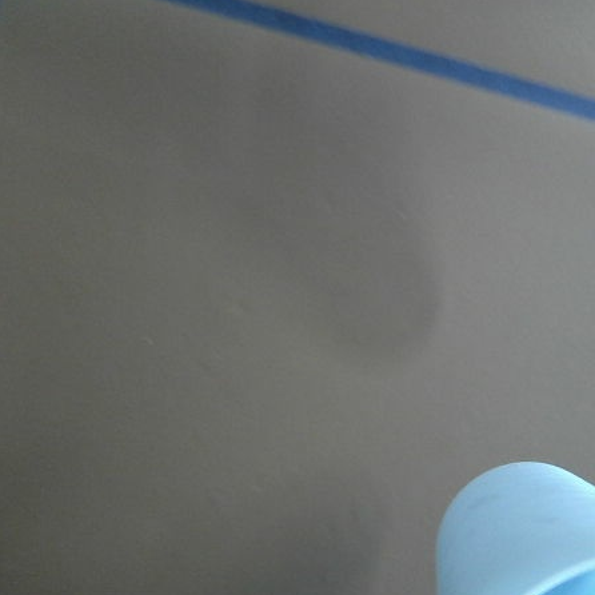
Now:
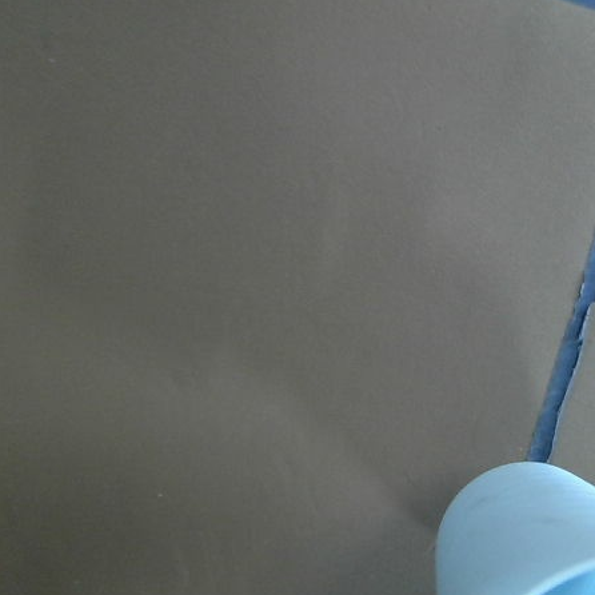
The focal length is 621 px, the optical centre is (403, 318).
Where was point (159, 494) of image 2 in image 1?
hidden
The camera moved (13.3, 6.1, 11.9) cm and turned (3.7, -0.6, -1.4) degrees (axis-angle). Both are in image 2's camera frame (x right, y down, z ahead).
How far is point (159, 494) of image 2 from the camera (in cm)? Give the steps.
In image 1: hidden, so can't triangulate
Estimated depth ~ 22.3 cm
